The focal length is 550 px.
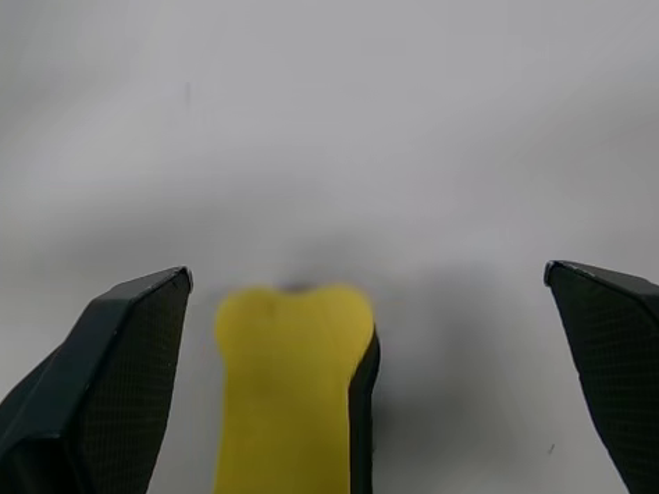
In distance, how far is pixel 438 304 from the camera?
130 millimetres

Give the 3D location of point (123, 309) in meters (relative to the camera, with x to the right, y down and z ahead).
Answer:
(-0.028, 0.008, 0.073)

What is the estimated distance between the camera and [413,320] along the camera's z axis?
0.129 m

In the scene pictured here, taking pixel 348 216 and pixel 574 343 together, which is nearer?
pixel 574 343

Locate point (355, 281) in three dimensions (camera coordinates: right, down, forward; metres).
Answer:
(0.006, 0.008, 0.135)

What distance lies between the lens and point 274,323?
0.385ft

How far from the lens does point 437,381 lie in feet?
0.401

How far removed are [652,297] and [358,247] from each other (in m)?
0.073

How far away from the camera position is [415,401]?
0.122 meters

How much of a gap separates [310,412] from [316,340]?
0.048ft

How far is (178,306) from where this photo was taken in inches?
3.75

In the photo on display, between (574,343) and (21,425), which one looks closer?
(21,425)

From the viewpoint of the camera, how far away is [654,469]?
0.243 ft

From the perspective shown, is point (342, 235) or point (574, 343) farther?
point (342, 235)

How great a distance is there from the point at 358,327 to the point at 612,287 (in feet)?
0.162

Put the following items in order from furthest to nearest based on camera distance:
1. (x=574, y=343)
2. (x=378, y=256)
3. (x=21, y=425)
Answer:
(x=378, y=256)
(x=574, y=343)
(x=21, y=425)

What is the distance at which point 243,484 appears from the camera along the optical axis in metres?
0.104

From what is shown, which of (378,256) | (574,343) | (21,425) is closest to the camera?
(21,425)

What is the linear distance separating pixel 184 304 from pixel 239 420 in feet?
0.093

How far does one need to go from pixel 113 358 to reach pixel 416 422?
74 mm

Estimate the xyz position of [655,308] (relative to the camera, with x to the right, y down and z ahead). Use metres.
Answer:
(0.044, 0.008, 0.076)

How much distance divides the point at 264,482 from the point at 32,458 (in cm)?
5.5

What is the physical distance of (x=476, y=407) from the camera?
0.117 m
